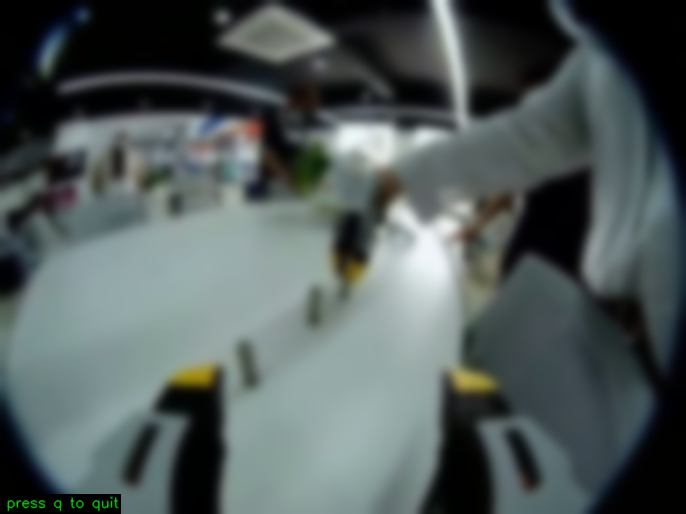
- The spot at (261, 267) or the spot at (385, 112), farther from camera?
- the spot at (385, 112)
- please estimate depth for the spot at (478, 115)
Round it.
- roughly 124 inches
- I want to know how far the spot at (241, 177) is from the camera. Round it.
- roughly 156 inches
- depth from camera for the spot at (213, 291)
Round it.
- roughly 14 inches
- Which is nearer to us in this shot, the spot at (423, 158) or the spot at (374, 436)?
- the spot at (374, 436)
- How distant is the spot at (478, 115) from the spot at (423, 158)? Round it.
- roughly 191 inches
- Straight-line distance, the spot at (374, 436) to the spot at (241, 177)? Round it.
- roughly 185 inches
